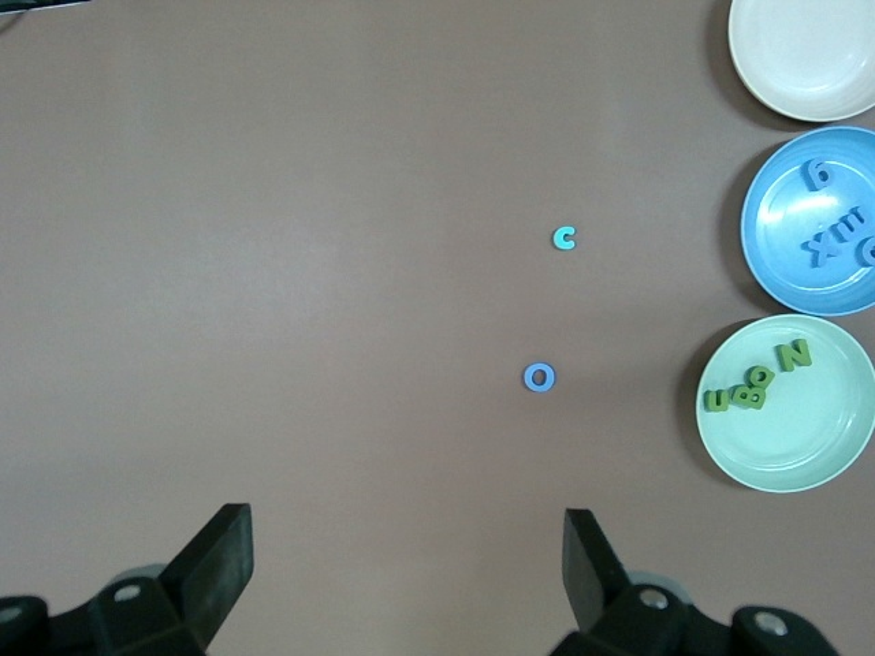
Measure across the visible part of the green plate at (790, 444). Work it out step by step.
Actual span ≈ 19.8 cm
Edge pixels: (785, 315), (785, 491)
Apparent span = 491 - 315 = 176 px
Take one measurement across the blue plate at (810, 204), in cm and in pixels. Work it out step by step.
Actual span ≈ 19.2 cm
Edge pixels: (808, 133), (808, 313)
Apparent span = 313 - 133 = 180 px
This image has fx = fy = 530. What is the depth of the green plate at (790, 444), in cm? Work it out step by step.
Distance from the camera = focal length * actual span / apparent span = 530 * 19.8 / 176 = 59.6 cm
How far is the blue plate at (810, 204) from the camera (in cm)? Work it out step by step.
Distance from the camera = focal length * actual span / apparent span = 530 * 19.2 / 180 = 56.5 cm
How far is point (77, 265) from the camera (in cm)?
59.5
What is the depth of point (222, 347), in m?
0.602
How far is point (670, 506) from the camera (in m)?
0.611
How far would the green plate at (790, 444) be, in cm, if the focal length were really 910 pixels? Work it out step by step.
Distance from the camera = focal length * actual span / apparent span = 910 * 19.8 / 176 = 102.4 cm
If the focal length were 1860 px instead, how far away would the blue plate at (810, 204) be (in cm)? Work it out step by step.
Distance from the camera = focal length * actual span / apparent span = 1860 * 19.2 / 180 = 198.4 cm
